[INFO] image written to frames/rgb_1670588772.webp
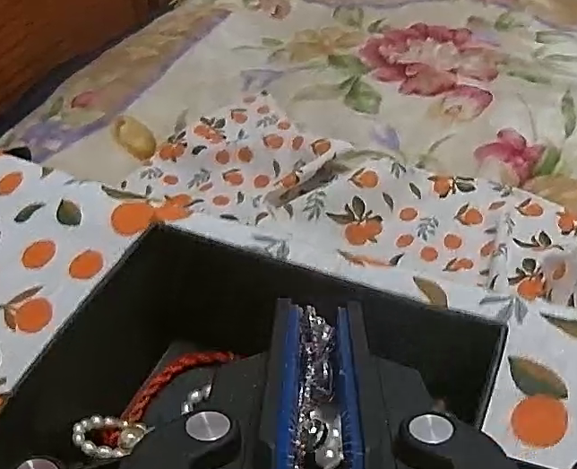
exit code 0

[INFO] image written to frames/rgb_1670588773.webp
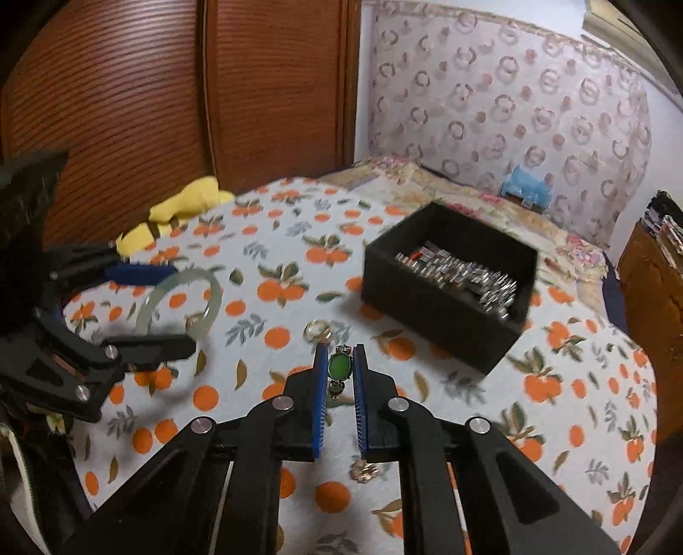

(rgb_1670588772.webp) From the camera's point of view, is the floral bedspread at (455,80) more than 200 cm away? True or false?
False
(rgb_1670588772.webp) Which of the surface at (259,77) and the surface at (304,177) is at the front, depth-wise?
The surface at (304,177)
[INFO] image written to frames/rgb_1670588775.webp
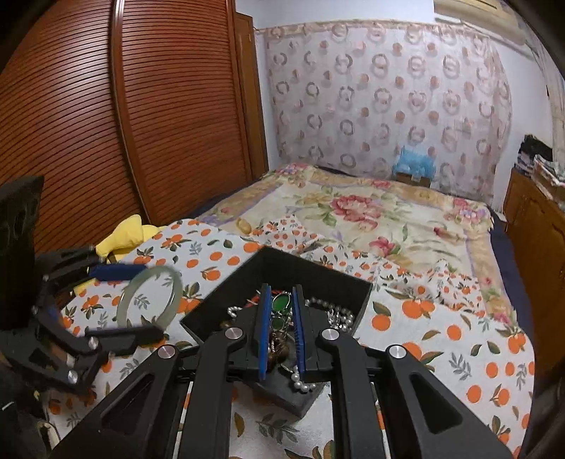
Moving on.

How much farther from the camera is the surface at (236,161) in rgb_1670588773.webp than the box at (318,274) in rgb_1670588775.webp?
60.6 cm
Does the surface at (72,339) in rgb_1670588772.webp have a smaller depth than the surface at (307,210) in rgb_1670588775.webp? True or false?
True
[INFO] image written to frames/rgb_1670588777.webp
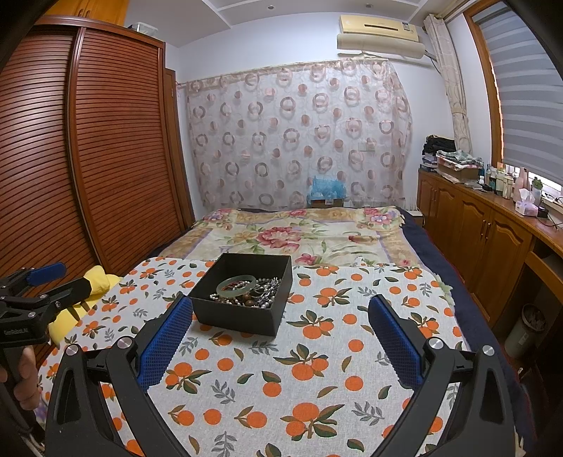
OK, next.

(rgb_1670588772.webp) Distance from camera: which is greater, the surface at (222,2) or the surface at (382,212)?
The surface at (222,2)
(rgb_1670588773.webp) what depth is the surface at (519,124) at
126.8 cm
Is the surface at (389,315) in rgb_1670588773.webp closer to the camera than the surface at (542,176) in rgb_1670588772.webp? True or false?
True
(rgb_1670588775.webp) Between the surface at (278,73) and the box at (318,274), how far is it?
223.9 cm
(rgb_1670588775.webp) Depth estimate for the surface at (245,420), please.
13.9 cm
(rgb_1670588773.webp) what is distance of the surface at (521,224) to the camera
98.8 cm
